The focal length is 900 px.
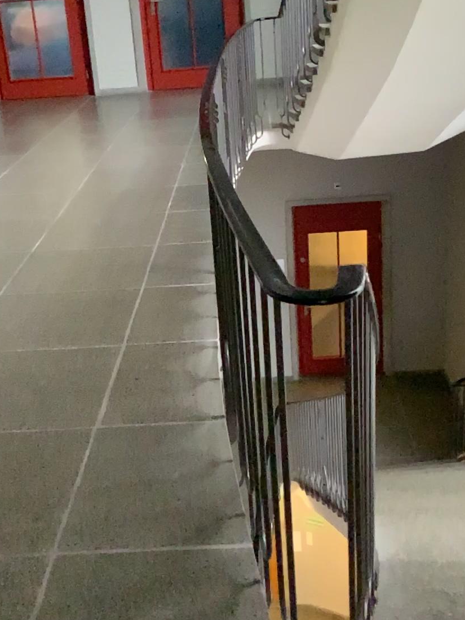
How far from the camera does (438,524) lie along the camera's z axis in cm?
455

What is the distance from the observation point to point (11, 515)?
255cm

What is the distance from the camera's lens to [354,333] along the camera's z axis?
1748 millimetres

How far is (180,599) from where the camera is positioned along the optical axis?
219 cm

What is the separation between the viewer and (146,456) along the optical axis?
2.83m

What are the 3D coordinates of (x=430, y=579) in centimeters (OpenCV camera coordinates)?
(61, 83, 281)

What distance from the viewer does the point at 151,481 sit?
269 centimetres

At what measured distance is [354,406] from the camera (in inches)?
70.3

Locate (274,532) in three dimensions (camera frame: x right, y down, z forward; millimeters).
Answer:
(80, 433, 1759)

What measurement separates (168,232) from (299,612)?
335 centimetres

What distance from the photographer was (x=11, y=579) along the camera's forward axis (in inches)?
90.1

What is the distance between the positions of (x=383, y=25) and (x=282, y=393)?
3.82 metres

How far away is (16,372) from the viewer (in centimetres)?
344

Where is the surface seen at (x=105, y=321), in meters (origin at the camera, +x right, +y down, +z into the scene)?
(-0.55, 0.05, 3.86)
